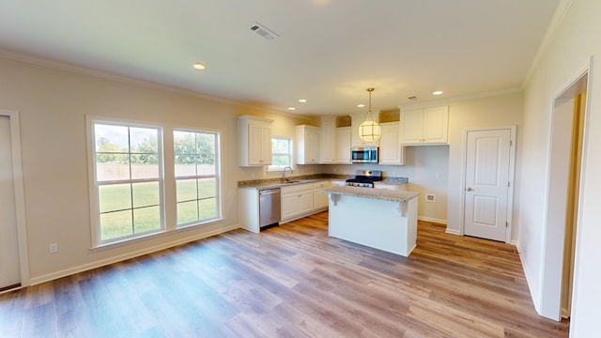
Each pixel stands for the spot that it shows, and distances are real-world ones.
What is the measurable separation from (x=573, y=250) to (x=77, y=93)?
578 centimetres

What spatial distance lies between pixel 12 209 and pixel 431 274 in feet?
16.7

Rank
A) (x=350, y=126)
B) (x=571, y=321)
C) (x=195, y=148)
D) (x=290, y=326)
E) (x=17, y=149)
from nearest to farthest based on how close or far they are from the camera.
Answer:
(x=571, y=321) → (x=290, y=326) → (x=17, y=149) → (x=195, y=148) → (x=350, y=126)

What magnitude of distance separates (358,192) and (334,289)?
1.72m

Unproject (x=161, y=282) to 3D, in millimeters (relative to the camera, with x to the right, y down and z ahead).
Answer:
(-1707, 1385, 2871)

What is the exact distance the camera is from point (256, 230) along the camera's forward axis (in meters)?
4.76

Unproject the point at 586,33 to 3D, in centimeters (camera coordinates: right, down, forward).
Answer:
(179, -85, 147)

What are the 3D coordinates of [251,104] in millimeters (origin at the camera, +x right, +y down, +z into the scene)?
(-1077, -1406, 5125)

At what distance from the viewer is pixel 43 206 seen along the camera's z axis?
287cm

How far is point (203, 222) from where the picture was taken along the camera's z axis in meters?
4.48

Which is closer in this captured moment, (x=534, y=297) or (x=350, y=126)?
(x=534, y=297)

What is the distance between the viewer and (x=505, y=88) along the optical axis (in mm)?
3916

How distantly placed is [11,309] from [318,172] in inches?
241

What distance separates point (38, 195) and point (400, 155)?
6.12 m

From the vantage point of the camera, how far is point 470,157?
173 inches

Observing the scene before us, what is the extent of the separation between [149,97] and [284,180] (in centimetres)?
332

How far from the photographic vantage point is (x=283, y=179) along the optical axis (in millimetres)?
5980

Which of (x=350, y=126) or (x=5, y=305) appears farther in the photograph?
(x=350, y=126)

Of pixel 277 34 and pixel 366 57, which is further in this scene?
pixel 366 57

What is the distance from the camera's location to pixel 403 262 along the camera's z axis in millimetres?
3375

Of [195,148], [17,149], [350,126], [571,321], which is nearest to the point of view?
[571,321]

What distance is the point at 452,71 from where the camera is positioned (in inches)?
125

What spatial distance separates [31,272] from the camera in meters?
2.80
